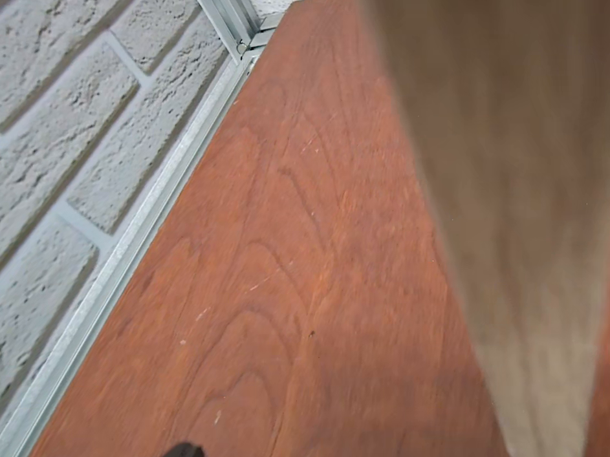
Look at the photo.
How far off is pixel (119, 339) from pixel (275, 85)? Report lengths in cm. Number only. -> 17.9
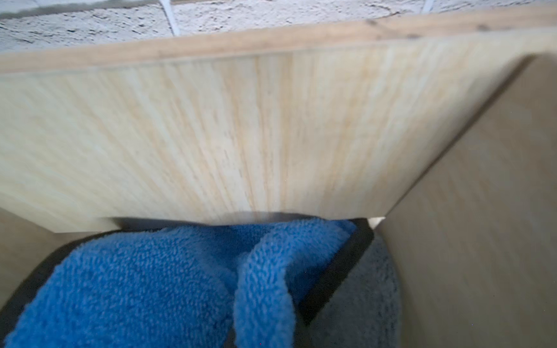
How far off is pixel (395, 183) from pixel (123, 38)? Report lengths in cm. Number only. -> 35.7
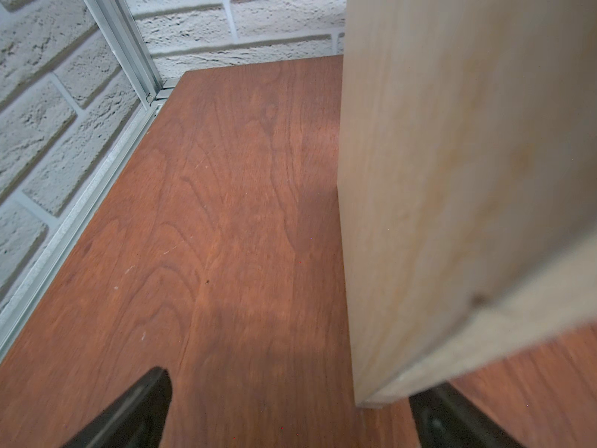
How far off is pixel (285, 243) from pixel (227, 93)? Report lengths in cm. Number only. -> 21.7
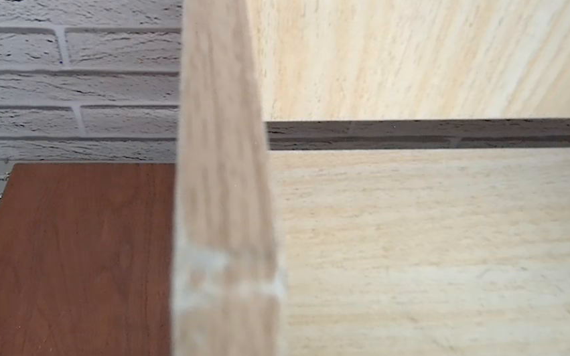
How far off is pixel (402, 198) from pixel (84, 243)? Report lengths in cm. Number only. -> 35.1
